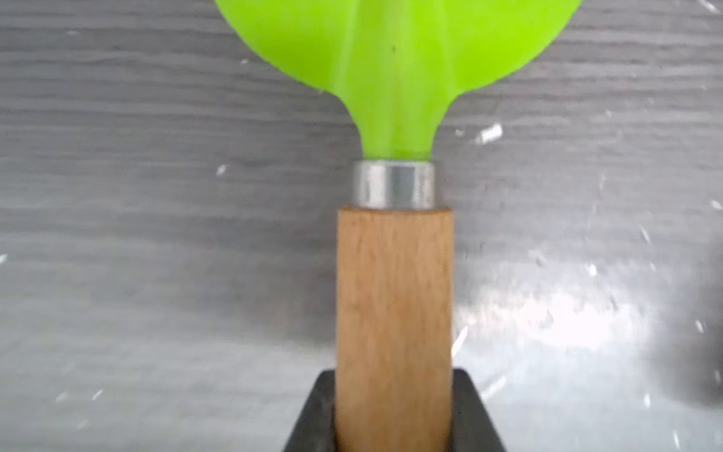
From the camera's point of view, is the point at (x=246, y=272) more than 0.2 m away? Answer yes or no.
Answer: no
